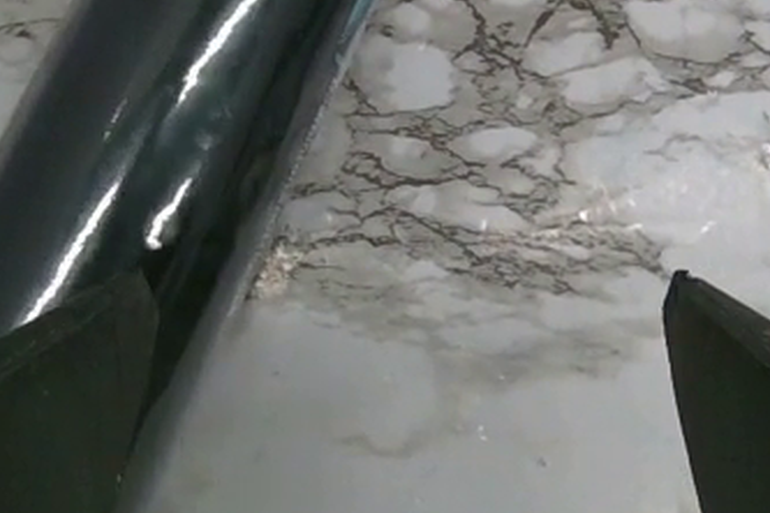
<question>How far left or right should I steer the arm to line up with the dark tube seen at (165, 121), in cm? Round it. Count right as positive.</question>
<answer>-5</answer>
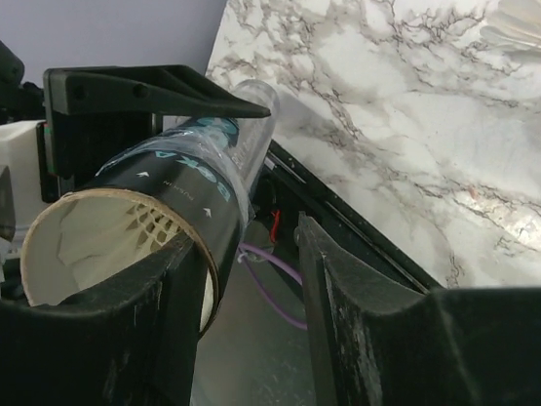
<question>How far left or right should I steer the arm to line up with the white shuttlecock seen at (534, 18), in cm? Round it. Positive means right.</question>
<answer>22</answer>
